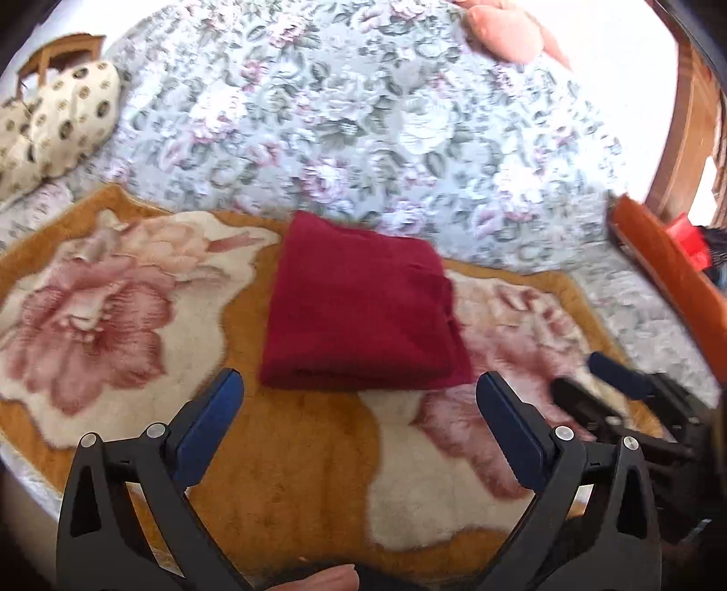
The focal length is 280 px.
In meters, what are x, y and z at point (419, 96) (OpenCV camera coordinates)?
(0.110, -0.371, 0.411)

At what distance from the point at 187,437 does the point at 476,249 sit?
53.8 centimetres

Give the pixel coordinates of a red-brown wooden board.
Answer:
(669, 277)

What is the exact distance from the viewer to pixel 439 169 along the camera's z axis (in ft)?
1.485

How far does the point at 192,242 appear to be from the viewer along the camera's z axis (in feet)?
1.145

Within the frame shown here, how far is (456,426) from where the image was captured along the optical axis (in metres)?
0.221

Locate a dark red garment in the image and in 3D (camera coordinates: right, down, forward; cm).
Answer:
(358, 309), at (-0.1, 1.0, 24.6)

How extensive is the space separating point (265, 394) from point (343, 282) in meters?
0.127

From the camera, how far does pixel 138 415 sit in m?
0.153

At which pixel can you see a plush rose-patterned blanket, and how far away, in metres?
(296,477), 0.163 metres

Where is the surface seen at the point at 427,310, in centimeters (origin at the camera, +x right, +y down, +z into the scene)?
(6.2, 1.2, 25.1)

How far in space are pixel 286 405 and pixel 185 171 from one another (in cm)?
46.2

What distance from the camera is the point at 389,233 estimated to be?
1.587 ft

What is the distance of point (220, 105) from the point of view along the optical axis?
0.382m

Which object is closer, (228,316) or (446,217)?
(228,316)

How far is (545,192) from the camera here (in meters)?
0.473

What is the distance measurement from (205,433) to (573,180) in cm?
73.7

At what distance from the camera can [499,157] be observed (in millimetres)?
454

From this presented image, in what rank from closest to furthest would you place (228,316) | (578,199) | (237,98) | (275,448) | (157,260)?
1. (275,448)
2. (228,316)
3. (157,260)
4. (237,98)
5. (578,199)
